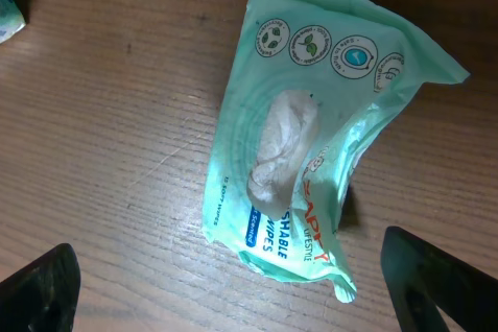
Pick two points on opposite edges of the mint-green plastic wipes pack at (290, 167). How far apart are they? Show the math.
Physical span ≈ 10.8 cm
Opposite edges: (243, 261), (373, 4)
Apparent span = √((373 − 243)² + (261 − 4)²) = 288 px
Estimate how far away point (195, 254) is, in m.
0.176
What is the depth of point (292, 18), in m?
0.118
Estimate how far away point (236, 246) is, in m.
0.134
